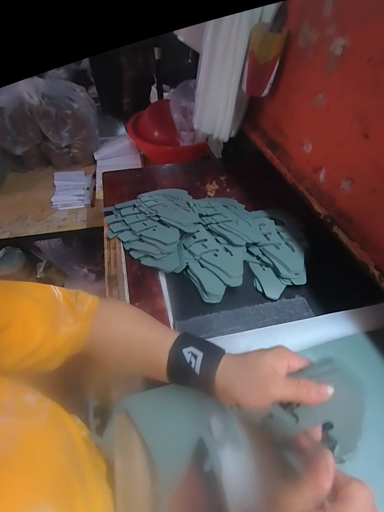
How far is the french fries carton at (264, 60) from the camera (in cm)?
48.2
